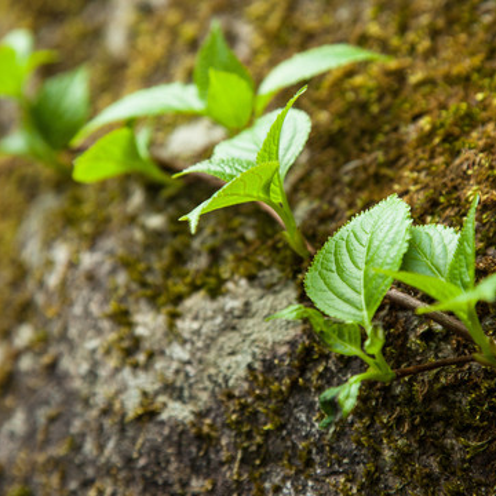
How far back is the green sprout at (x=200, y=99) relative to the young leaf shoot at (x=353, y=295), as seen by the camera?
approx. 4.4 centimetres
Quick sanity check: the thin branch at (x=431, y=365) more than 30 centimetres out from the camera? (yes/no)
no
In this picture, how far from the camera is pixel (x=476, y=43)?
approx. 17.2 centimetres
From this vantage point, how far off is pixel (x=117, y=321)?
approx. 17.9 centimetres
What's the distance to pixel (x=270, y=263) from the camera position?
approx. 16.5 centimetres
